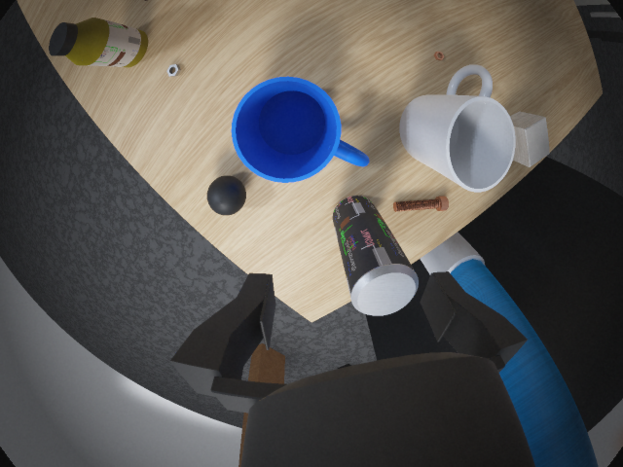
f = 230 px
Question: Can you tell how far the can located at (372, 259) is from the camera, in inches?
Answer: 6.3 in.

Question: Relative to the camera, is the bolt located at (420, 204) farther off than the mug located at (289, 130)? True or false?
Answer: True

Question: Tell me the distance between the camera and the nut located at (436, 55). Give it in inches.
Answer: About 6.9 in from the camera.

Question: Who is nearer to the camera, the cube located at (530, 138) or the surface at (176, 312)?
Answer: That's the cube located at (530, 138).

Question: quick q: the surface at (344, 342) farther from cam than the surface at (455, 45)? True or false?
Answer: True

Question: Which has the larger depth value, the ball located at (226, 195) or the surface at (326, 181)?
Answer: That would be the surface at (326, 181).

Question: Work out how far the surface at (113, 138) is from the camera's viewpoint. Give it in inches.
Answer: Estimated at 8.1 in.

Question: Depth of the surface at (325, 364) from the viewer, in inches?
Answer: About 76.8 in.

